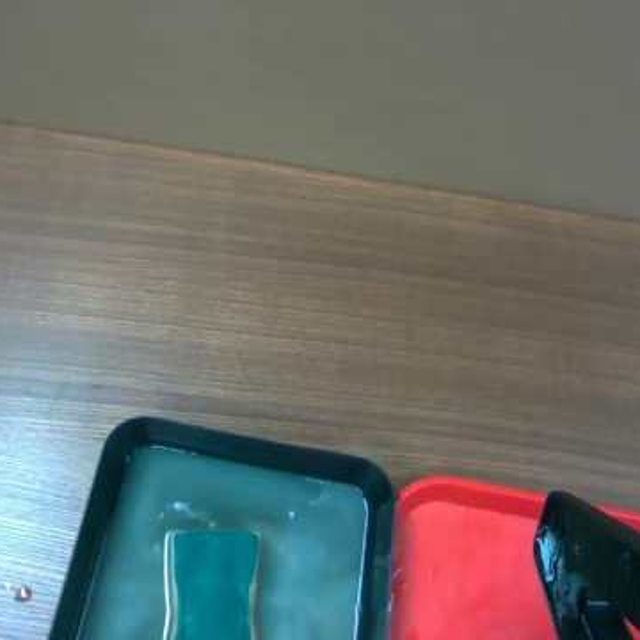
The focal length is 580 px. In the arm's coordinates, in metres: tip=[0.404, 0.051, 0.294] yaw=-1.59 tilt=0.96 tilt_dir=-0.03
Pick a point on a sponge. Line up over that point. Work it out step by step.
Sponge: pixel (219, 578)
Going straight down, the gripper lands at: (233, 605)
Offset right in the image: about -0.009 m
Offset up in the image: about 0.015 m
Image right, in the arm's axes = (cos(yaw), sin(yaw)) = (cos(-1.59), sin(-1.59)) = (-0.019, -1.000)
Image up, in the arm's axes = (-sin(yaw), cos(yaw)) = (1.000, -0.019)
Move = offset right * image right + offset up * image up = -0.009 * (-0.019, -1.000) + 0.015 * (1.000, -0.019) = (0.015, 0.009) m
New position = tip + move = (0.404, 0.051) + (0.015, 0.009) = (0.419, 0.060) m
Distance to move = sqrt(0.015^2 + 0.009^2) = 0.017 m
Lined up before the move (within 0.02 m)? 0.017 < 0.02, so yes
